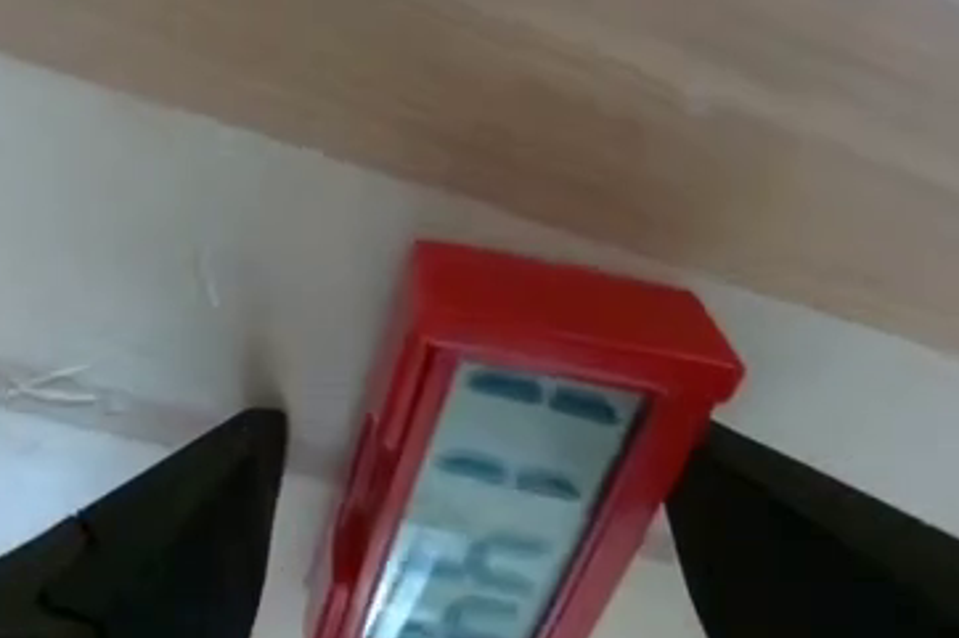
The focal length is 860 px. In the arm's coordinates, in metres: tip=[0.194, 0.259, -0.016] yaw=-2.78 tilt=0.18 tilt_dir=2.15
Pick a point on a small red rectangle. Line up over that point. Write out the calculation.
Small red rectangle: at (517, 480)
Where the gripper would land: (470, 445)
Offset right in the image ≈ 0.002 m
Offset up in the image ≈ 0.011 m, ignoring height (the point only appears below the landing spot because of the viewpoint)
Image right, in the arm's axes = (cos(yaw), sin(yaw)) = (cos(-2.78), sin(-2.78)) = (-0.935, -0.354)
Image up, in the arm's axes = (-sin(yaw), cos(yaw)) = (0.354, -0.935)
Move = offset right × image right + offset up × image up = 0.002 × (-0.935, -0.354) + 0.011 × (0.354, -0.935) = (0.002, -0.011) m
Target = tip + move = (0.194, 0.259) + (0.002, -0.011) = (0.196, 0.248) m
Length of the move = √(0.002² + (-0.011)²) = 0.011 m
Lined up already (within 0.02 m)? 0.011 < 0.02, so yes
